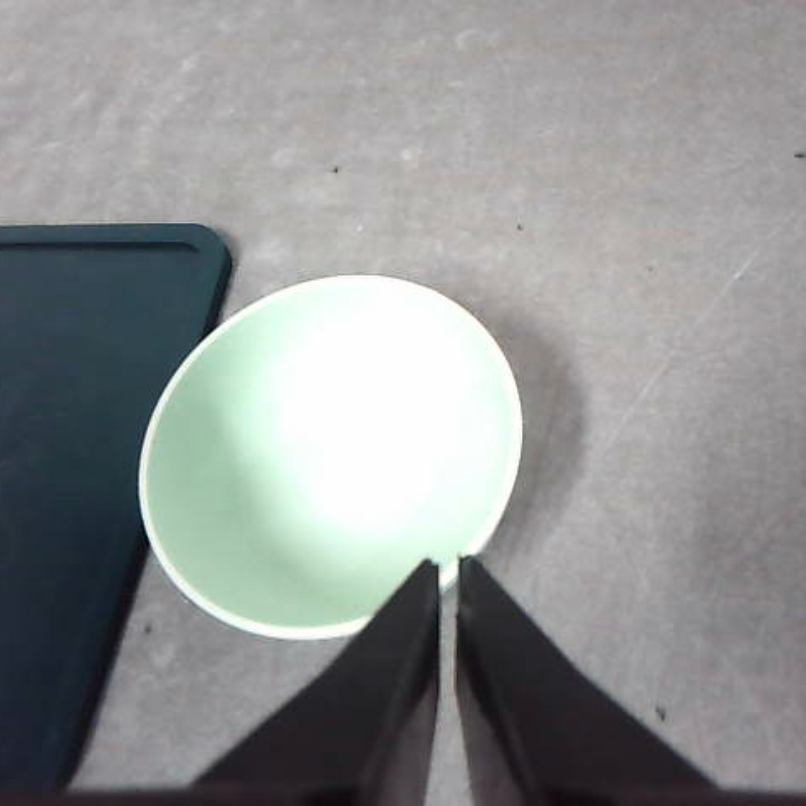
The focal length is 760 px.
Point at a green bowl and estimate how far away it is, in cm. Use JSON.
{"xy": [333, 444], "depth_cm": 33.0}
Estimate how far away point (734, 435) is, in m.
0.30
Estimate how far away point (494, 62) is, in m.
0.42
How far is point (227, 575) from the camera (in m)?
0.27
